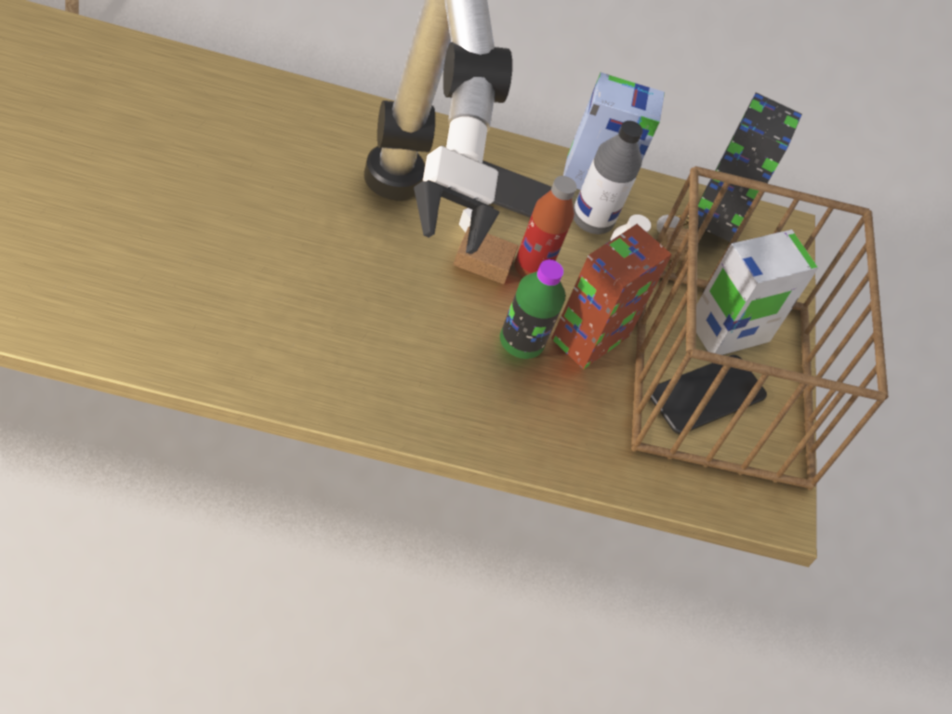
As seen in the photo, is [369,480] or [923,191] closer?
[369,480]

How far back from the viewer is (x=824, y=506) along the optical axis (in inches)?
110.41

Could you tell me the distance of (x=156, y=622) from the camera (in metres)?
2.35

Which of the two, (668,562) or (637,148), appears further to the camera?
(668,562)

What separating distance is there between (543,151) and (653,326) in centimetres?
38.3

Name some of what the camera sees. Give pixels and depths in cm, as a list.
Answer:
- box (748, 161): 190.0 cm
- phone (697, 389): 183.3 cm

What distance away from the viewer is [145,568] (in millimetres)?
2403

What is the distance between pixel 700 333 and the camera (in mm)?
1891

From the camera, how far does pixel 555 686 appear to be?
96.22 inches

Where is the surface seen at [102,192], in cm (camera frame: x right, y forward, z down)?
(-48.8, 181.4, -21.4)

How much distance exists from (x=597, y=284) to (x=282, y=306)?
40.2 centimetres

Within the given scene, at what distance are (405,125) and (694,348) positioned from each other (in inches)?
19.85

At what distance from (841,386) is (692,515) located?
0.25m

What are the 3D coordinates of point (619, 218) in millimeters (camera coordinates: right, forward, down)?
(207, 1997, -200)

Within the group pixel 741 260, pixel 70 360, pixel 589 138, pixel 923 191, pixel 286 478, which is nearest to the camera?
pixel 70 360

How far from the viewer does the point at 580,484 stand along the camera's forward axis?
1713mm

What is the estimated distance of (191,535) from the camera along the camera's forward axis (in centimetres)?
245.8

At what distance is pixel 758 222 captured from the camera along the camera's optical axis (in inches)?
80.88
